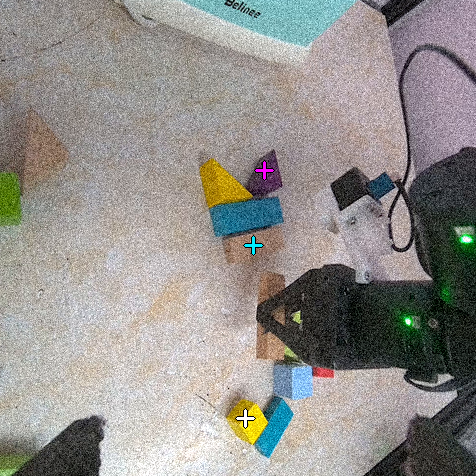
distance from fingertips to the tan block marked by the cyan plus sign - 27 centimetres
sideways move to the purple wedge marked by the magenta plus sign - right by 2 centimetres
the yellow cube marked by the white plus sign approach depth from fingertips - 15 centimetres
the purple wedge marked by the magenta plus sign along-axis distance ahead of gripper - 30 centimetres
